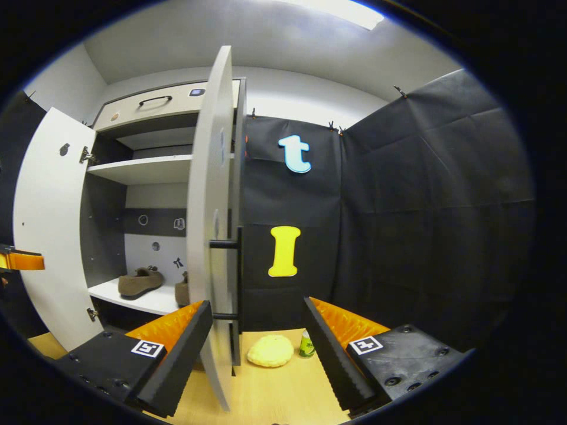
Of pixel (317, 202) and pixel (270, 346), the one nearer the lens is pixel (270, 346).
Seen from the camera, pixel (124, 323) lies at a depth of 37.5cm.
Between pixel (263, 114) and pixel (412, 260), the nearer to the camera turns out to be pixel (412, 260).
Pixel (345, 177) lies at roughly 109.2cm from the camera.
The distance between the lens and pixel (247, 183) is 100.2cm.
